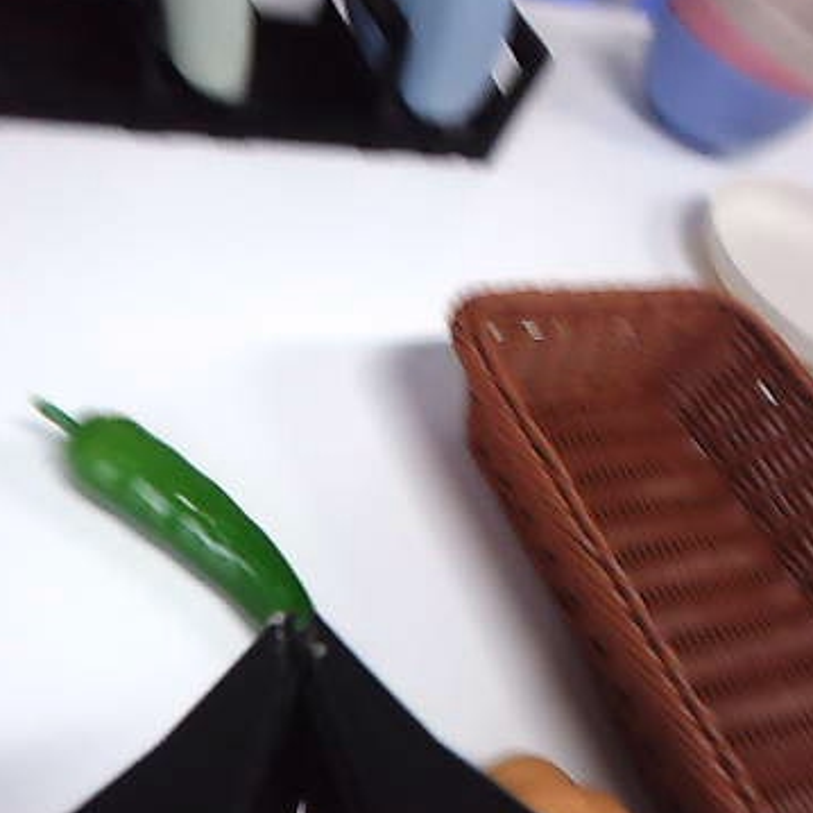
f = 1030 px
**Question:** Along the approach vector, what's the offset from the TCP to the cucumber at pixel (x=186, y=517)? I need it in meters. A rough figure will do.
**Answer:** 0.22 meters from the fingertips.

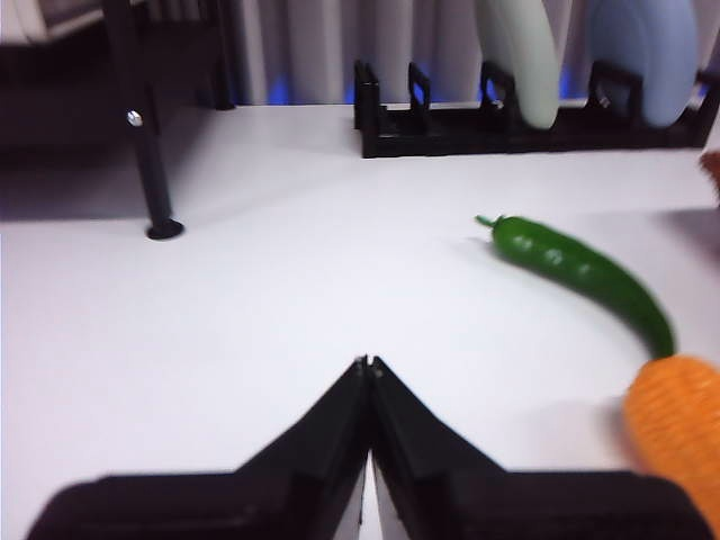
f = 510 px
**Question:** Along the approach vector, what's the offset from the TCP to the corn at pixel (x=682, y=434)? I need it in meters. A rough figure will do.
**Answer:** 0.05 meters from the fingertips.

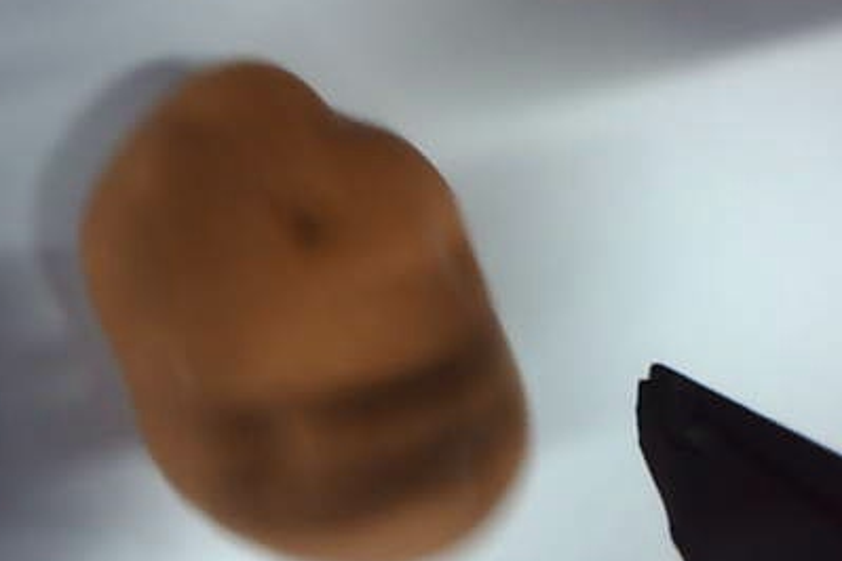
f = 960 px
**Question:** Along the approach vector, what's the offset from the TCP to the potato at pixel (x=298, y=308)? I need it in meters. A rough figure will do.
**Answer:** 0.03 meters from the fingertips.

